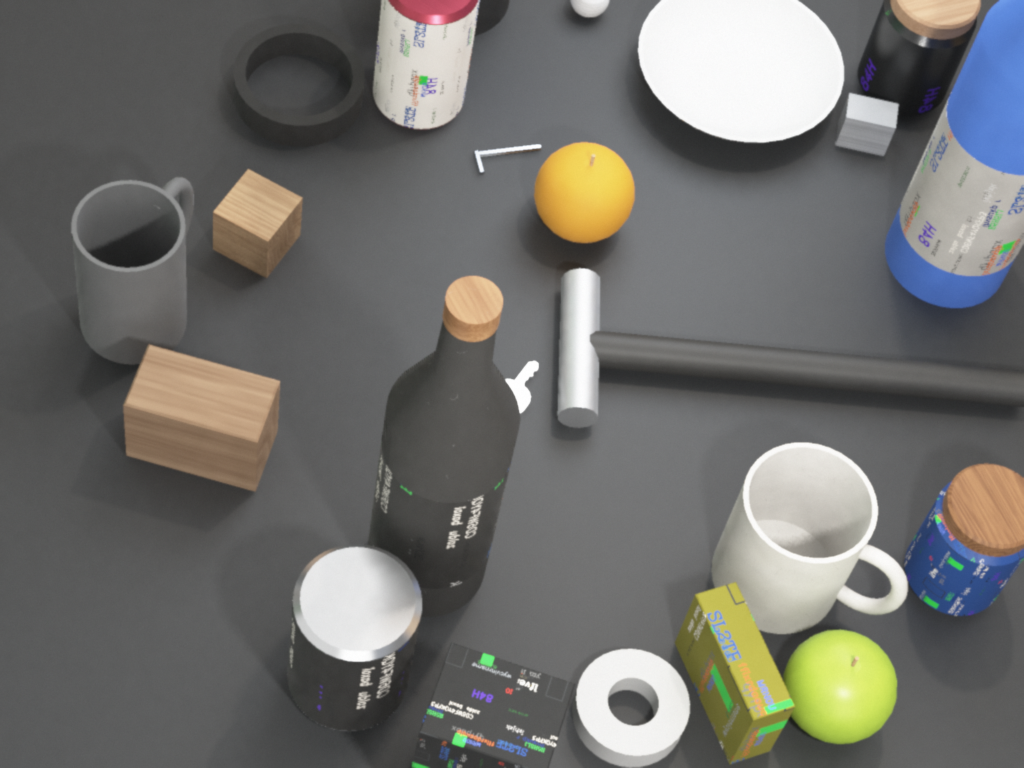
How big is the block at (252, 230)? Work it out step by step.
Physical size ~ 6.0 cm
Edge pixels: (236, 261), (277, 185)
Size in pixels = sqrt((277 - 236)**2 + (261 - 185)**2) = 86 px
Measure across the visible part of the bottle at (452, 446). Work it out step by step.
Physical size ~ 7.3 cm
Edge pixels: (382, 433), (511, 458)
Size in pixels = sqrt((511 - 382)**2 + (458 - 433)**2) = 131 px
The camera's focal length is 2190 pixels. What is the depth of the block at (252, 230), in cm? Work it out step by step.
Depth = focal length * physical size / size in pixels = 2190 * 6.0 / 86 = 152.8 cm
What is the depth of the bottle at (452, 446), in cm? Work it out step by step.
Depth = focal length * physical size / size in pixels = 2190 * 7.3 / 131 = 122.0 cm
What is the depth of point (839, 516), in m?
1.388
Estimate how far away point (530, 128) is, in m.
1.583
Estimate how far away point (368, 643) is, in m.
1.235
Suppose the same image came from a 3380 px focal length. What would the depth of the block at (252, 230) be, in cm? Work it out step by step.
Depth = focal length * physical size / size in pixels = 3380 * 6.0 / 86 = 235.8 cm
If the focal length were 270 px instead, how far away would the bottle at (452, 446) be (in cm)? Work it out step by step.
Depth = focal length * physical size / size in pixels = 270 * 7.3 / 131 = 15.0 cm
